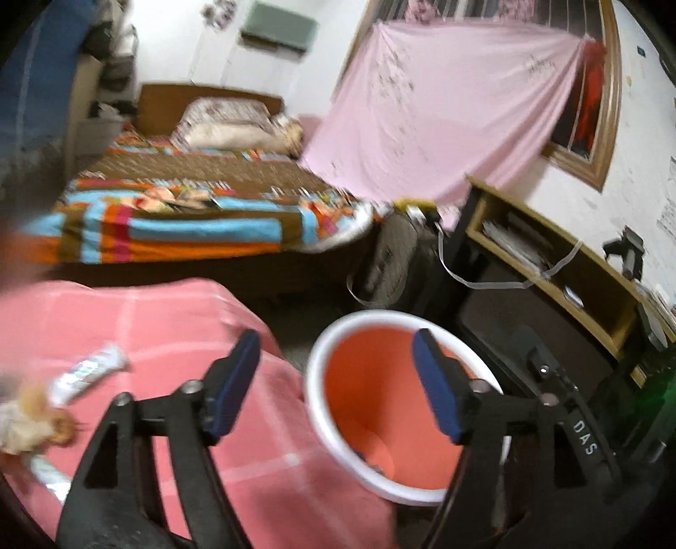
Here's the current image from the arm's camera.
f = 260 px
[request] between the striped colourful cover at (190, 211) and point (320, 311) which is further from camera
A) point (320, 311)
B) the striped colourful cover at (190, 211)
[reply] A) point (320, 311)
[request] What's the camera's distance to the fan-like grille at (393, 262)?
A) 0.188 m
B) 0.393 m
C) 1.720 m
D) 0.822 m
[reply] D) 0.822 m
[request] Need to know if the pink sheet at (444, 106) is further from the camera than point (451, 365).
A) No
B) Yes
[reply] B) Yes
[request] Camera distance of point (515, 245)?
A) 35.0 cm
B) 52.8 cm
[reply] B) 52.8 cm
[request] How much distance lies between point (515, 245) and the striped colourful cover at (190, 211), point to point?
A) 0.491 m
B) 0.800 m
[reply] B) 0.800 m
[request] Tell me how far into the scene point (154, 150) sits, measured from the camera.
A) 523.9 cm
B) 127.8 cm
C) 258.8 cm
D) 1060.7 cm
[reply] B) 127.8 cm
